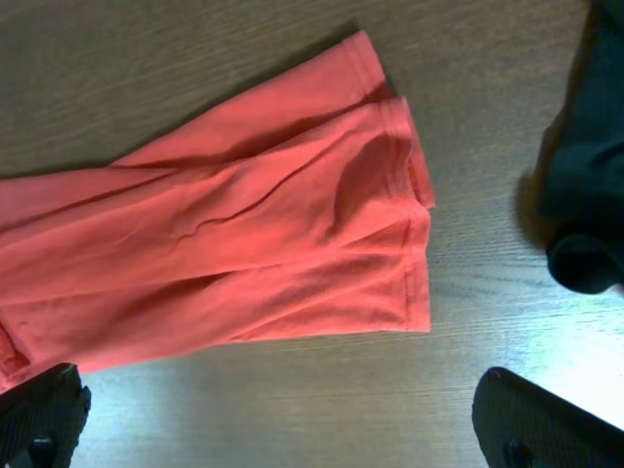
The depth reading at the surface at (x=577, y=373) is 302 mm.
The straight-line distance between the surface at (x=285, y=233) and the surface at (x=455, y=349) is 151 mm.
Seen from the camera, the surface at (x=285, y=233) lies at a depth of 280 mm.
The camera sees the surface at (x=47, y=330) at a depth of 362 mm.
